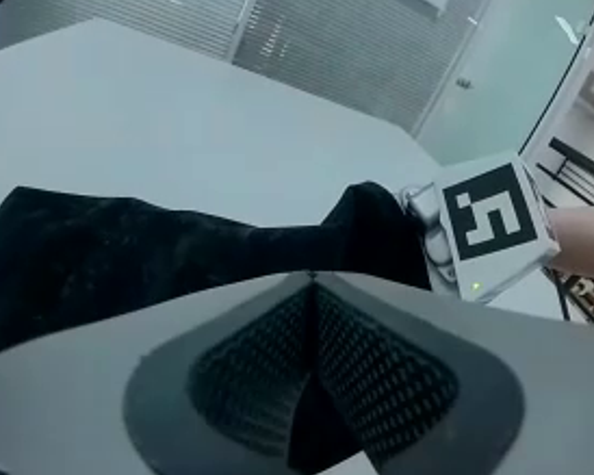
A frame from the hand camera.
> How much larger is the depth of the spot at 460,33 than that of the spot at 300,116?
The spot at 460,33 is 20.0 inches farther back.
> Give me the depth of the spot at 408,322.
3.2 inches or so.
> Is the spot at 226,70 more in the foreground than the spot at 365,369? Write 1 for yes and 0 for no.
0
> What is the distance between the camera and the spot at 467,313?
About 3.2 inches.
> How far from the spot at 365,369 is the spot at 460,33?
My estimate is 65.6 inches.
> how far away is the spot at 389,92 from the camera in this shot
It's 54.8 inches away.
